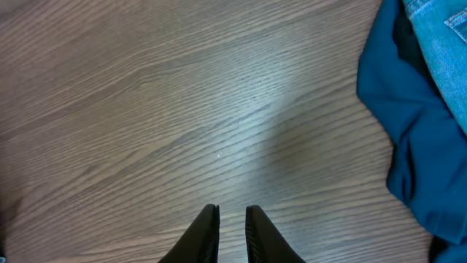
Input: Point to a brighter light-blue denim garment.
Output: [445, 50]
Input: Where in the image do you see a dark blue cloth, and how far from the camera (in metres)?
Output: [408, 125], 0.251 m
